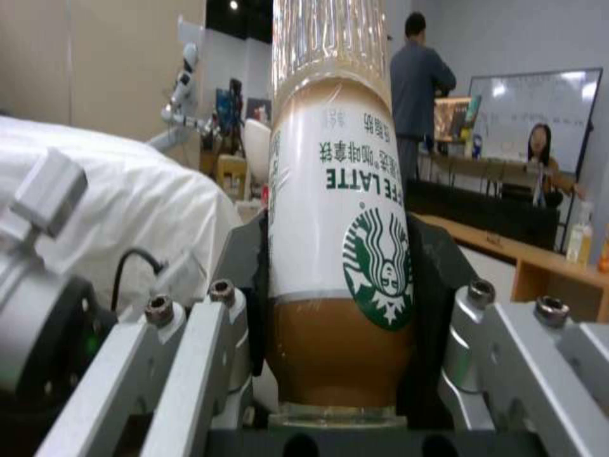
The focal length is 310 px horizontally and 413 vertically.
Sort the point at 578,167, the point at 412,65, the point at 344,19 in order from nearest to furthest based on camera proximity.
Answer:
the point at 344,19, the point at 412,65, the point at 578,167

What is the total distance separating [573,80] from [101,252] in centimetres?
475.8

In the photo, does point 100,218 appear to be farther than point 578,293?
No

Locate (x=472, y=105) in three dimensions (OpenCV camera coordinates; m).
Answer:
(1.598, -0.882, 2.952)

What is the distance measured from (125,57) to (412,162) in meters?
2.757

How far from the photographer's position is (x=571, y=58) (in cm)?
358.7

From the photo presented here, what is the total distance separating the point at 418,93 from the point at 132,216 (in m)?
2.528

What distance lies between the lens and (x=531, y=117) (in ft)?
12.695

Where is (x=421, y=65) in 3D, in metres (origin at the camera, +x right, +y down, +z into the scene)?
(0.955, -1.004, 2.539)

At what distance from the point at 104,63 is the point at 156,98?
468 mm

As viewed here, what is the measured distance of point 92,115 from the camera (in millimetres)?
2787

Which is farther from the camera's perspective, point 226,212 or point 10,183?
point 226,212

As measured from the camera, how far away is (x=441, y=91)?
8.777ft

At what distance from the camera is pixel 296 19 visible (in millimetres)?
134

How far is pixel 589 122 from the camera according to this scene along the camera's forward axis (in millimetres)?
3455

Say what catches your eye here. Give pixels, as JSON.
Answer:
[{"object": "latte bottle", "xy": [340, 241]}]

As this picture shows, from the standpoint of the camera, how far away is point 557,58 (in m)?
3.695

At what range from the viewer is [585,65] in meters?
3.486
